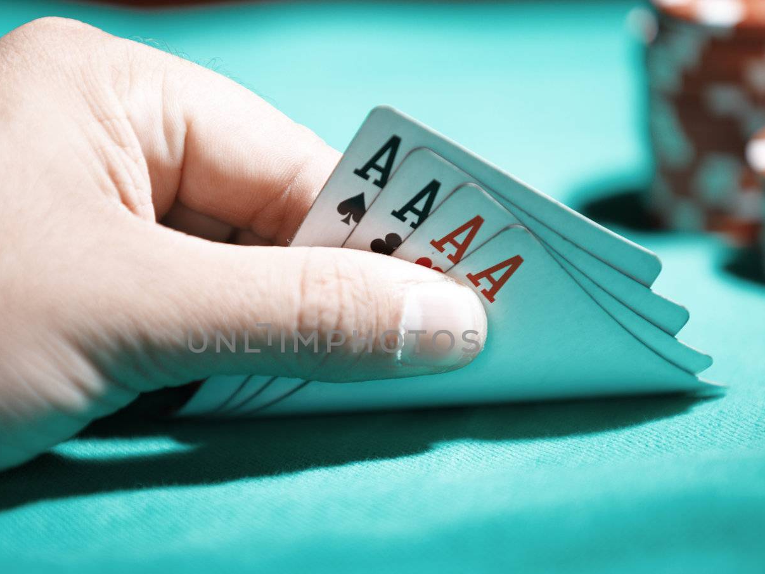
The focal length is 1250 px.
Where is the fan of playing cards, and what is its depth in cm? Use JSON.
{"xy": [514, 273], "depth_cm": 21.8}
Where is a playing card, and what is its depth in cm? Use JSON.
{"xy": [514, 347], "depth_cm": 22.3}
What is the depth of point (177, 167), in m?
0.23
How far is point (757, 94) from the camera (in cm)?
30.0
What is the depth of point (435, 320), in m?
0.21
